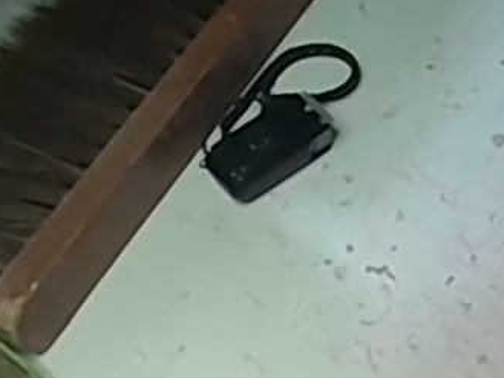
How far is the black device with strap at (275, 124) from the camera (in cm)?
33.9
